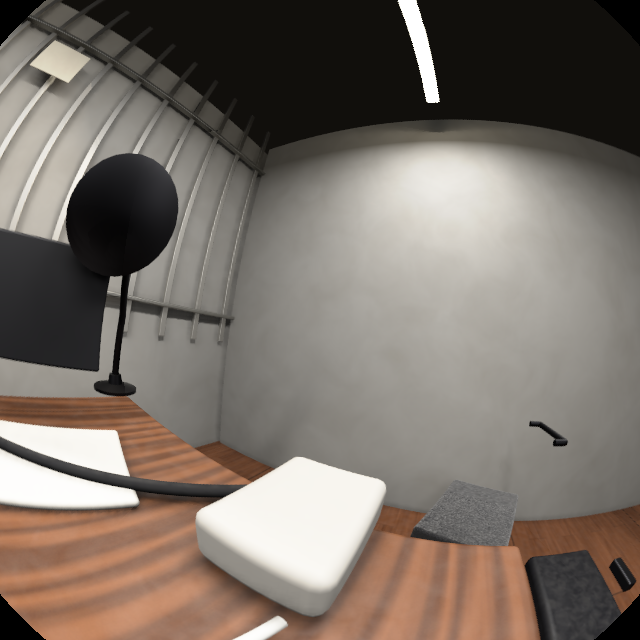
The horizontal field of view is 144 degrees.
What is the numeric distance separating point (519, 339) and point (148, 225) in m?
1.732

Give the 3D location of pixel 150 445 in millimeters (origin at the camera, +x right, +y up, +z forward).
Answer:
(-393, -291, 447)

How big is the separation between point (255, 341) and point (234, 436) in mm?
877

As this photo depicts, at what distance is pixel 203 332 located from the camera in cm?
189.9

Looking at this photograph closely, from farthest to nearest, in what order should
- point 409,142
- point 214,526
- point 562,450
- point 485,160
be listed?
point 409,142, point 485,160, point 562,450, point 214,526

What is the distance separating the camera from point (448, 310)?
1392 millimetres

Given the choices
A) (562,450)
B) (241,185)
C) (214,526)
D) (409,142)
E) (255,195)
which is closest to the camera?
(214,526)

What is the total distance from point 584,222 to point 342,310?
1.927m

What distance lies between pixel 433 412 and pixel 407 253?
101.1 centimetres

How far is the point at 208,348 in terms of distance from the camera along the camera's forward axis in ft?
6.417

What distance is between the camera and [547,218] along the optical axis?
1.117 meters

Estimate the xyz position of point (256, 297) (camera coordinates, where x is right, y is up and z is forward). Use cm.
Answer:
(-52.0, 18.4, 203.2)

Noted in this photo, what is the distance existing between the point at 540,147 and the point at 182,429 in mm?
3656

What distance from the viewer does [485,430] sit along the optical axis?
119.0 centimetres

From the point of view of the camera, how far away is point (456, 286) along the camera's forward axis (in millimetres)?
1384

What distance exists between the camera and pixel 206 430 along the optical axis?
1.938m

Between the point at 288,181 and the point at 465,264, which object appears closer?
the point at 465,264

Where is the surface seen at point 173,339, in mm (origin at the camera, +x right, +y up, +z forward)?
(-1070, -142, 1641)

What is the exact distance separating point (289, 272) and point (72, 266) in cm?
162.5

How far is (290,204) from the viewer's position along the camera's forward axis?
6.613 feet

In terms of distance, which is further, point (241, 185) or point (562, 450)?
point (241, 185)

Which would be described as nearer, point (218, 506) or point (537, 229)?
point (218, 506)

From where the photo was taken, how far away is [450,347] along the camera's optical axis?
1361mm
